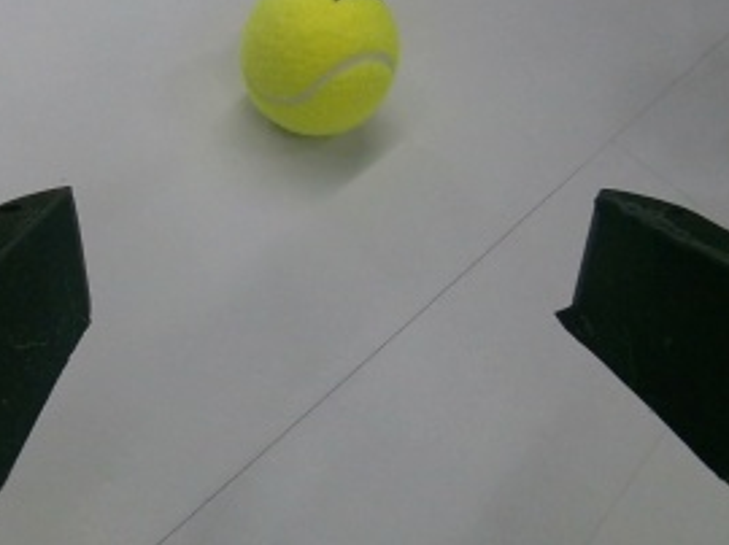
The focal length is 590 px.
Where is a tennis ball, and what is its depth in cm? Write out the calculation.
Location: (319, 33)
Endpoints: (241, 52), (398, 52)
Size in the image = 398 - 241 = 157 px
True size ≈ 6.2 cm
Distance from the camera = focal length × true size / size in the image = 590 × 6.2 / 157 = 23.3 cm
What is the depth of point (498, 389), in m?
0.21
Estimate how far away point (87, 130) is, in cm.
25.3
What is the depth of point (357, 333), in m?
0.22
